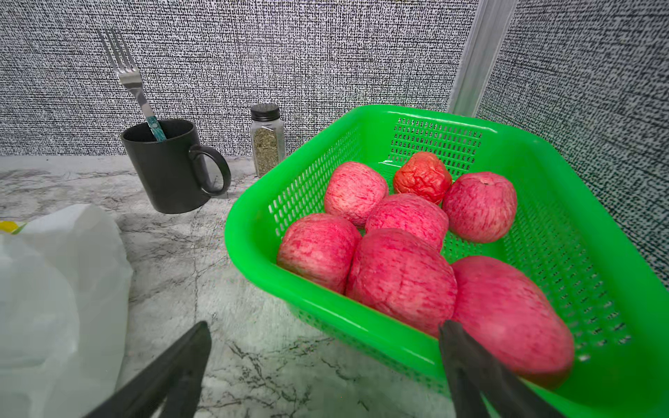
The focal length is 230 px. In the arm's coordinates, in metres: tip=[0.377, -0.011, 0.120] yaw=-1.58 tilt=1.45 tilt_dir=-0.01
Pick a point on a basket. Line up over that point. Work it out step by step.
Basket: pixel (426, 116)
Spot straight below the gripper: below the image
Offset right in the image ≈ 0.157 m
Offset up in the image ≈ 0.332 m
Image right, in the arm's axes = (cos(yaw), sin(yaw)) = (cos(-1.58), sin(-1.58)) = (-0.009, -1.000)
Image up, in the arm's axes = (-sin(yaw), cos(yaw)) = (1.000, -0.009)
Move = offset right × image right + offset up × image up = 0.157 × (-0.009, -1.000) + 0.332 × (1.000, -0.009) = (0.331, -0.160) m
Goal = tip + move = (0.377, -0.011) + (0.331, -0.160) = (0.708, -0.171) m
Length of the move = √(0.331² + (-0.160)²) = 0.368 m
Lined up before moving (within 0.02 m)? 0.368 ≥ 0.02, so no
